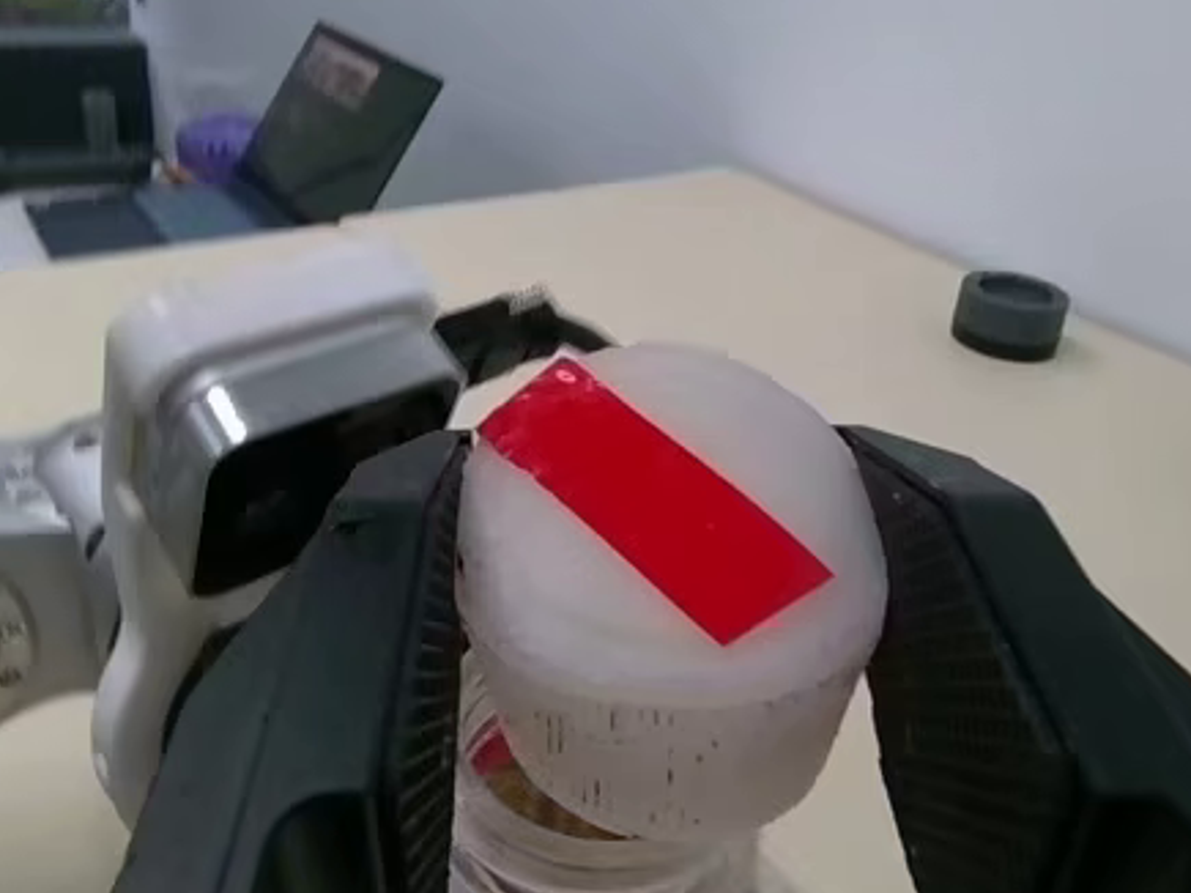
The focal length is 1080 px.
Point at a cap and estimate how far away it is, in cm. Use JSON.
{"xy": [666, 579], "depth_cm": 8.4}
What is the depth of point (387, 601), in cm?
7.0
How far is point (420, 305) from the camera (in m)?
0.169
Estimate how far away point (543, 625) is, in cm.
8.4
